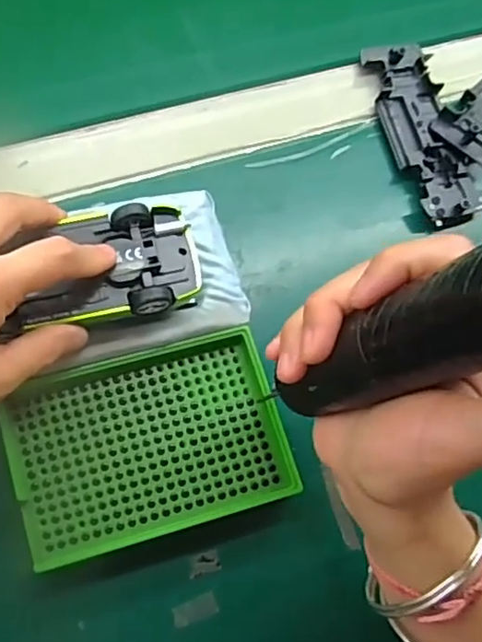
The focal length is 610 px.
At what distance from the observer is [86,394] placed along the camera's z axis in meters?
0.307

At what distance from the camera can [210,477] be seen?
0.312 metres

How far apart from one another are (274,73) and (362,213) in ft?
0.365

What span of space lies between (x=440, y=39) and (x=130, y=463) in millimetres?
354

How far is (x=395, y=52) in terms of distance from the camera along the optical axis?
433 millimetres

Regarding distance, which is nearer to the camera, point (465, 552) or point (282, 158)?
point (465, 552)

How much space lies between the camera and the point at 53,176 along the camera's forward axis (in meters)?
0.352

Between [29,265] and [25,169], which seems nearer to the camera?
[29,265]

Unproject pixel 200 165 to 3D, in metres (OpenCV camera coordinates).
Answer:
(-0.028, -0.096, 0.384)

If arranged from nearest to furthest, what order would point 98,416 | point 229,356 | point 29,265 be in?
point 29,265 < point 98,416 < point 229,356

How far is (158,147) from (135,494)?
0.210 meters

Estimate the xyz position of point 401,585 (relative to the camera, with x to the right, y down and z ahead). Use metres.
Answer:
(0.066, 0.114, 0.269)

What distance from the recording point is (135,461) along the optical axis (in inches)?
11.97

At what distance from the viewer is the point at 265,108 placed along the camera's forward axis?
0.401m

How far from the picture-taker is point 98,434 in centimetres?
30.3

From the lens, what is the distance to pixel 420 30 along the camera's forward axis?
445 millimetres

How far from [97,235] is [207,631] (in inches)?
8.18

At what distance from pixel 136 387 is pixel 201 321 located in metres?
0.048

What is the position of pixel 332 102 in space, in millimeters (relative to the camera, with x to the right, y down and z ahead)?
(55, -140, 415)

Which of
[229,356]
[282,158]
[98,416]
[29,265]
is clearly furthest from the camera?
[282,158]

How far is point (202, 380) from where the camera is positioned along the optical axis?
1.071 ft

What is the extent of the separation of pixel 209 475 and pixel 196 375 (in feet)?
0.175

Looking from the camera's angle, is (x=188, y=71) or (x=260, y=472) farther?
(x=188, y=71)
